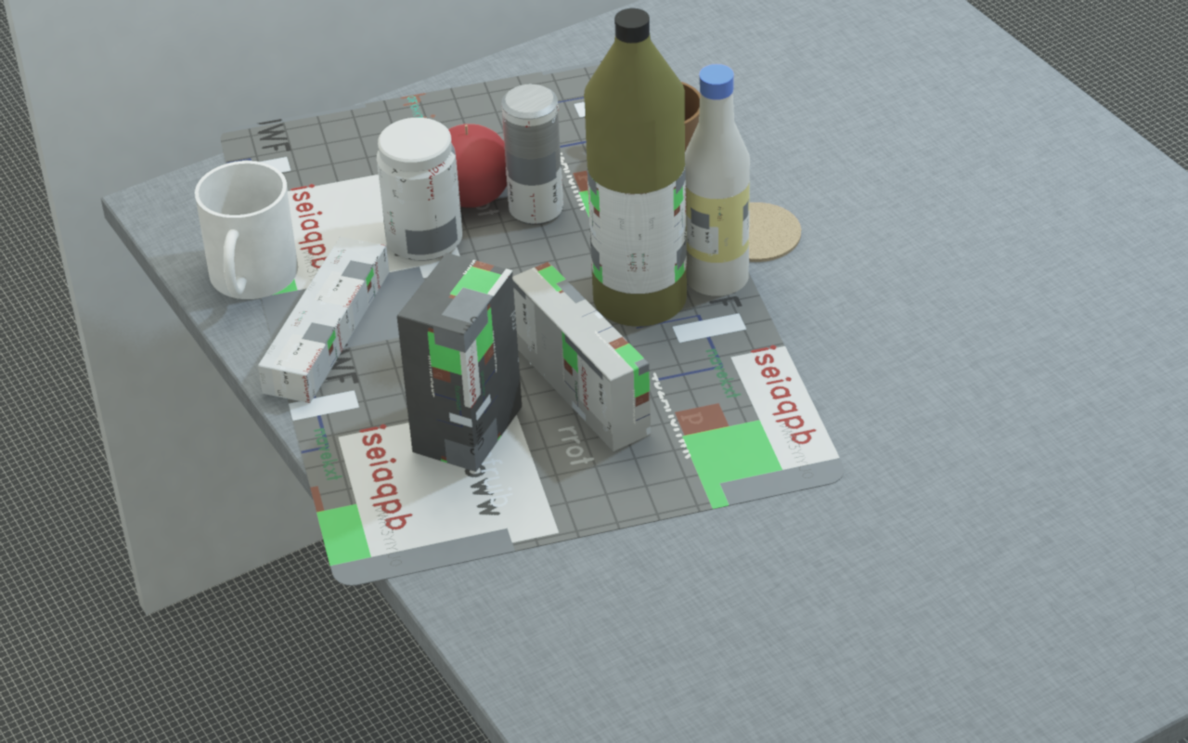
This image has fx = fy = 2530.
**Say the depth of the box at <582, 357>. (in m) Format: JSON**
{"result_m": 2.19}

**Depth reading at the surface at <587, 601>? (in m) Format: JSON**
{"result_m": 2.09}

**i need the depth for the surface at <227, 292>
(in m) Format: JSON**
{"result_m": 2.39}

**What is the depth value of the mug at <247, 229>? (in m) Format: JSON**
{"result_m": 2.33}

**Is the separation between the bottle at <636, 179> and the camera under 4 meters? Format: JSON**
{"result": true}

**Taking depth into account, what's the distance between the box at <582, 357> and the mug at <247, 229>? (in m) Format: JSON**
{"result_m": 0.36}

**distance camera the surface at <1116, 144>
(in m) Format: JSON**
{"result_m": 2.52}

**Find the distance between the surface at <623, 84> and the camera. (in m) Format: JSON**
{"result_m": 2.18}

